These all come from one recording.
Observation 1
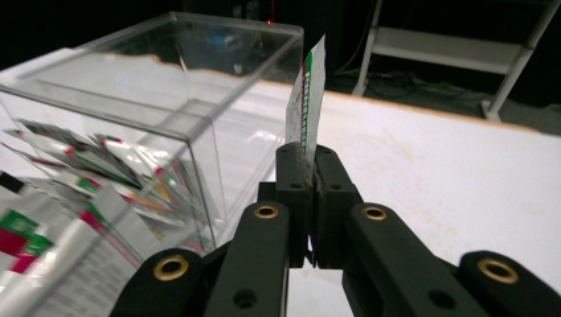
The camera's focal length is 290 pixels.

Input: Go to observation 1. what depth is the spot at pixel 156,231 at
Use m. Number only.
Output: 0.145
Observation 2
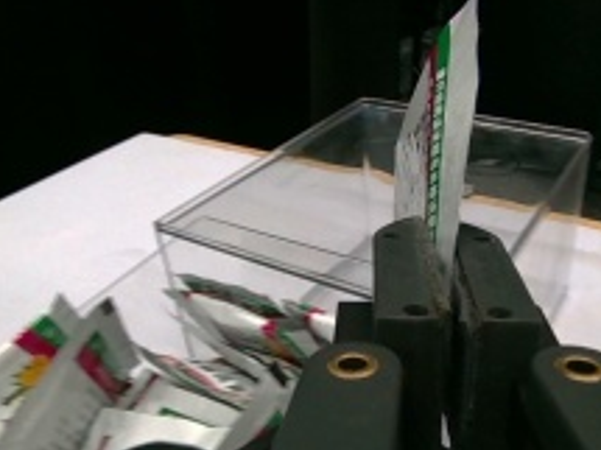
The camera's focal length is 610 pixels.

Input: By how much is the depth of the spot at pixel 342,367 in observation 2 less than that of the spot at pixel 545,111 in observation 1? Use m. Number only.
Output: 1.579
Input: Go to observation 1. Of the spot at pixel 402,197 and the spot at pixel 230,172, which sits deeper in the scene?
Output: spot at pixel 402,197
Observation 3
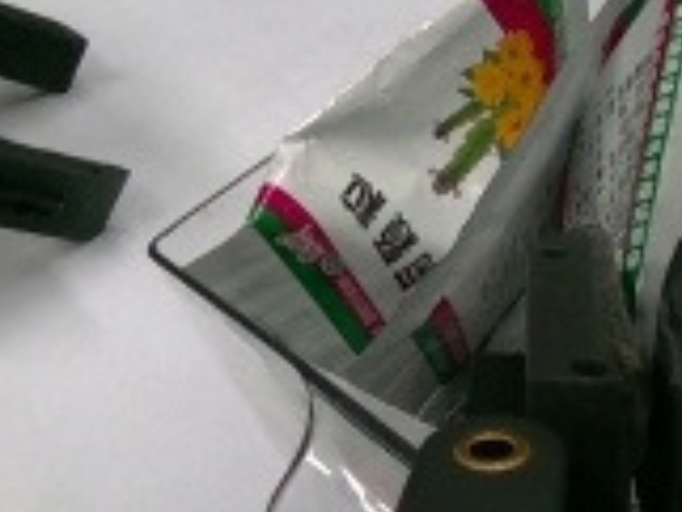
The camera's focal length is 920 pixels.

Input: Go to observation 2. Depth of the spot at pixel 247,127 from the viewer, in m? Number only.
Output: 1.651
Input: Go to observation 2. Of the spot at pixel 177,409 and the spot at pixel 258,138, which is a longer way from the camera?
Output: spot at pixel 258,138
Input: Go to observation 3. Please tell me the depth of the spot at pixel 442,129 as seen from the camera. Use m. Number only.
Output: 0.147
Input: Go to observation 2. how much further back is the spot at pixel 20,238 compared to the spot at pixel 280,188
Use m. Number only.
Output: 0.171
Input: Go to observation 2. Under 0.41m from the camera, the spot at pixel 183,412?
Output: Yes
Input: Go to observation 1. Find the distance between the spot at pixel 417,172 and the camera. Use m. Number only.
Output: 0.287
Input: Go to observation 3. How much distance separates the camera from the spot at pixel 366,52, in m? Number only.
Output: 0.338
